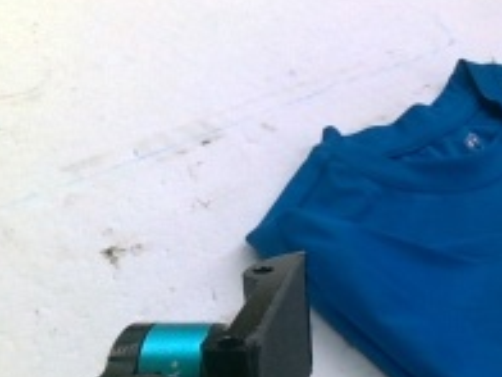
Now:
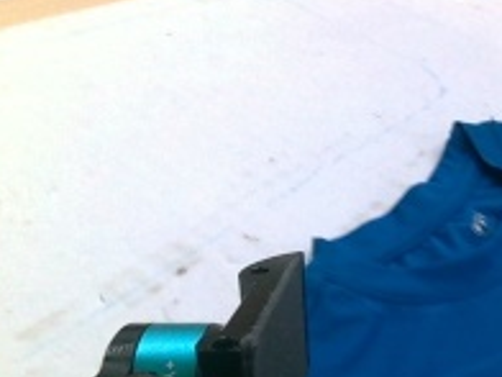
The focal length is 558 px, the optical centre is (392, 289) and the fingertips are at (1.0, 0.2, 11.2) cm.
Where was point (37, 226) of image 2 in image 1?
[81, 93]
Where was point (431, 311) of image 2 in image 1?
[424, 198]
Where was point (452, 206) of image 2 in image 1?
[449, 126]
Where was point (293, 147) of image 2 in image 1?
[311, 65]
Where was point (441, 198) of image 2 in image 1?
[440, 119]
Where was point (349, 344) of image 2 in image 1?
[350, 211]
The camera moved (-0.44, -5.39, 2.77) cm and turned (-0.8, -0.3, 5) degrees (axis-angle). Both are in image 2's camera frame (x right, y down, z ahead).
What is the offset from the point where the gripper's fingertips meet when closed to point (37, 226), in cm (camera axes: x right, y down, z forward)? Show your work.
In image 1: (81, 93)
Lens distortion: small
Corrected for the turn = (81, 93) rotated by (0.8, 0.3, -5) degrees = (67, 113)
Disparity in y = 113 - 226 = -113 px
Pixels from centre = 113 - 289 = -176 px
Depth = (focal length × move down - pixels from centre × move ahead) / disparity = (558 × (-5.39) - (-176) × 2.77) / (-113) = (-3007.62 - (-487.52)) / (-113) = -2520.1 / (-113) = 22.3 cm
Right of the camera = (x - centre x) × depth / focal length = (37 - 392) × 22.3 / 558 = -14.2 cm
Down from the camera = (y - centre y) × depth / focal length = (226 - 289) × 22.3 / 558 = -2.5 cm
From the fingertips = (right, down, depth) - fingertips = (-14.2, -2.5, 22.3) - (1.0, 0.2, 11.2) = (-15.2, -2.7, 11.1) cm
Would the fingertips close on that exact spot? no
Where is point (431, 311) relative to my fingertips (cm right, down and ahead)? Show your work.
In image 1: (424, 198)
Lens distortion: small
Corrected for the turn = (424, 198) rotated by (0.8, 0.3, -5) degrees = (419, 187)
Disparity in y = 187 - 311 = -124 px
Pixels from centre = 187 - 289 = -102 px
Depth = (focal length × move down - pixels from centre × move ahead) / disparity = (558 × (-5.39) - (-102) × 2.77) / (-124) = (-3007.62 - (-282.54)) / (-124) = -2725.08 / (-124) = 22.0 cm
Right of the camera = (x - centre x) × depth / focal length = (431 - 392) × 22.0 / 558 = 1.5 cm
Down from the camera = (y - centre y) × depth / focal length = (311 - 289) × 22.0 / 558 = 0.9 cm
From the fingertips = (right, down, depth) - fingertips = (1.5, 0.9, 22.0) - (1.0, 0.2, 11.2) = (0.5, 0.7, 10.8) cm
Would the fingertips close on that exact spot? no
